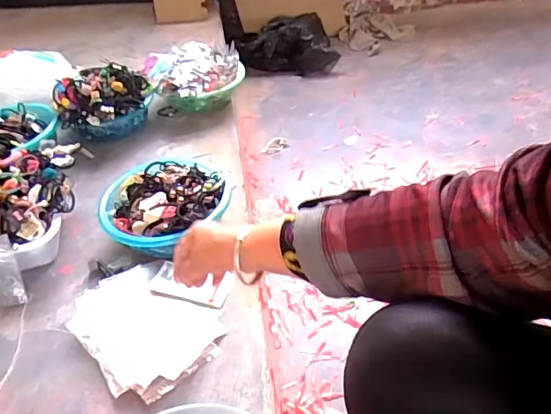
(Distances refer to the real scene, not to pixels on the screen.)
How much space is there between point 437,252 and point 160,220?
0.532 metres

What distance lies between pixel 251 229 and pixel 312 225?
0.266ft

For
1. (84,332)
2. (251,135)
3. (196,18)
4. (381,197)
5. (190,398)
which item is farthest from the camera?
(196,18)

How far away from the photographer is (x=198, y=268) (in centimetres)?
51.6

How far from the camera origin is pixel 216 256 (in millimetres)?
503

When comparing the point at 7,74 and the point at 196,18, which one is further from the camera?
the point at 196,18

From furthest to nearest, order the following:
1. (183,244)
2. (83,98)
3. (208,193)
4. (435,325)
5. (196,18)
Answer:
1. (196,18)
2. (83,98)
3. (208,193)
4. (183,244)
5. (435,325)

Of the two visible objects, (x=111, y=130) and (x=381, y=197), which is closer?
(x=381, y=197)

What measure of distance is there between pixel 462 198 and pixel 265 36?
5.035ft

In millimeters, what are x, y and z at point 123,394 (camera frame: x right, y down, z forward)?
(-201, 248, 621)

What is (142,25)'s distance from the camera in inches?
72.62

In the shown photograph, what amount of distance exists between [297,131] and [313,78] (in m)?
0.355

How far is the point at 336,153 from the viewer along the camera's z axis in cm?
137.1

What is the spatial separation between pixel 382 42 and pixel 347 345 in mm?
1416

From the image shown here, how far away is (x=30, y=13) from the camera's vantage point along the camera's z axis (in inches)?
73.45

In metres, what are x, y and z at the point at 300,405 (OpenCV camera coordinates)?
(0.044, 0.338, 0.787)

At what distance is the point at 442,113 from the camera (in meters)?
1.490

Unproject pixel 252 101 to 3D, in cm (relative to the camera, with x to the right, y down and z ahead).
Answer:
(-8.3, -38.7, 169.9)

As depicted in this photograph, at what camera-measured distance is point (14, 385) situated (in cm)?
65.7

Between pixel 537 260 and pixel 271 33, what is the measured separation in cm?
161.4

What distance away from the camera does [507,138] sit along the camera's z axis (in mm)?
1359

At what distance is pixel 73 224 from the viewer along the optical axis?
0.913 metres
